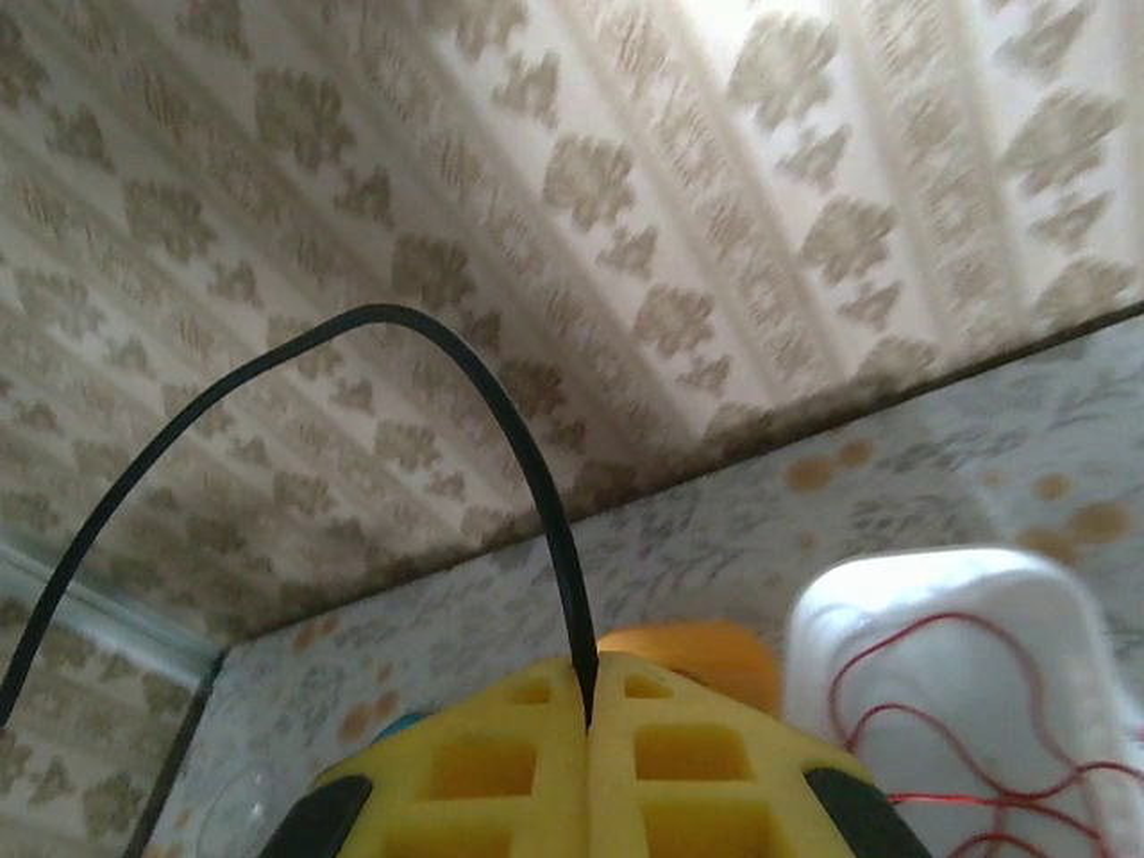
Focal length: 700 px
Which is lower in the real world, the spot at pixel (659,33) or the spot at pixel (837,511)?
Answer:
The spot at pixel (837,511)
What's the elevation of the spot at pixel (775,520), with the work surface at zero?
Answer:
About 0 in
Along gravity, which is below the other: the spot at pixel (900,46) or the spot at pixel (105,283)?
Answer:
The spot at pixel (900,46)
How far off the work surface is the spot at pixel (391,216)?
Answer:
About 14 in
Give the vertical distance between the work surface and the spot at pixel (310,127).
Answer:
About 17 in
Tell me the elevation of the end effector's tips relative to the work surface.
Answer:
About 15 in
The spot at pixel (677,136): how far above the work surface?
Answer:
About 11 in
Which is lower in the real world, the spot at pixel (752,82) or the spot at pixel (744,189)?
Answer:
The spot at pixel (744,189)
